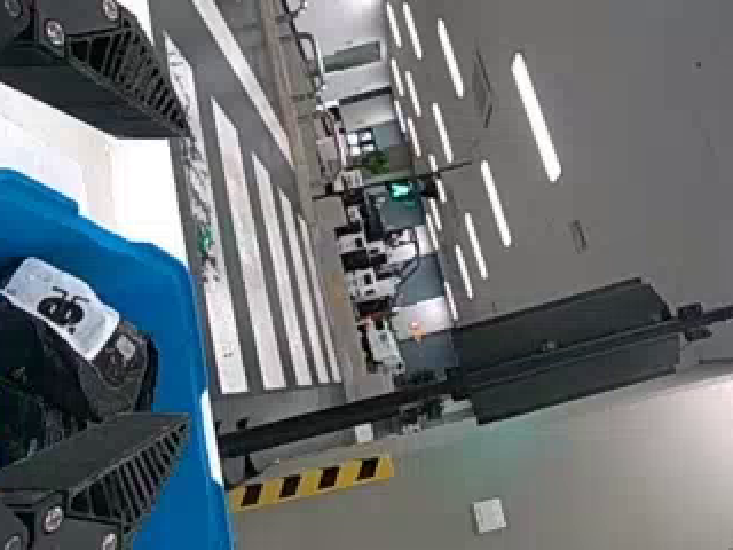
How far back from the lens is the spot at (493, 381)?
Roughly 161 cm from the viewpoint.
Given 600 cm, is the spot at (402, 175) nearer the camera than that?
no
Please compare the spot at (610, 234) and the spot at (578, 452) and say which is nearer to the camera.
The spot at (578, 452) is closest.
